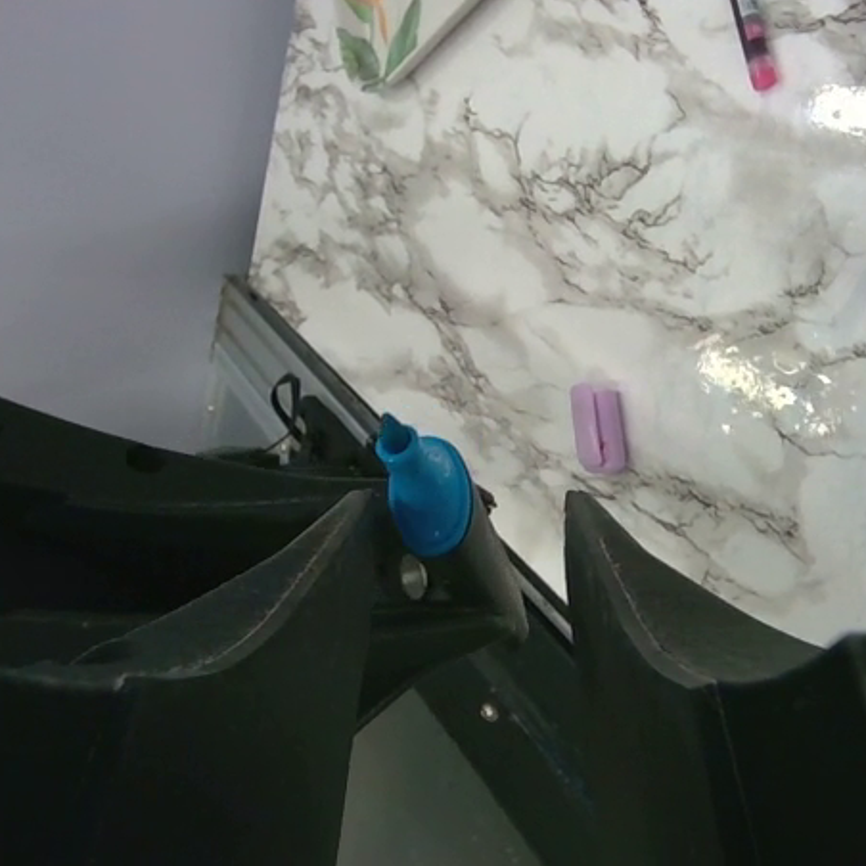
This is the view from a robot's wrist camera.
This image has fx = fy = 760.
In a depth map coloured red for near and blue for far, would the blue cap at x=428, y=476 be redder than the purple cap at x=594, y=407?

Yes.

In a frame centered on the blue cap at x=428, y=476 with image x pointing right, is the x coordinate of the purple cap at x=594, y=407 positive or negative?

Positive.

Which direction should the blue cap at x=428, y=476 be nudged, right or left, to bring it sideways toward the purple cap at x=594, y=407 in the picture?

Right.

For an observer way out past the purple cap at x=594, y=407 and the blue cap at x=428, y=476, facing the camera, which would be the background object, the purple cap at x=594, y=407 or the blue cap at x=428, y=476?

The blue cap.

